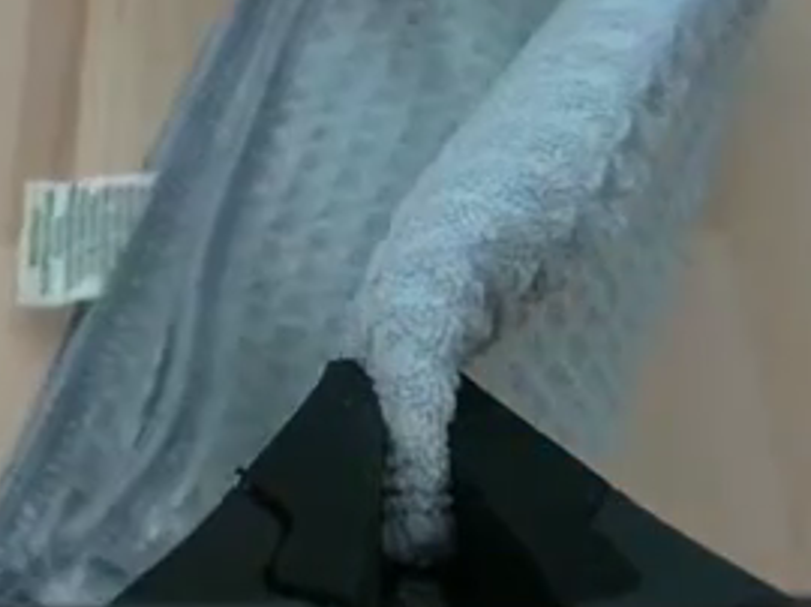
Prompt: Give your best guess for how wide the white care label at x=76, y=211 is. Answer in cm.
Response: 1.8cm

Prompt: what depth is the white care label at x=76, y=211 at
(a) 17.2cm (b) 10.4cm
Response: (a)

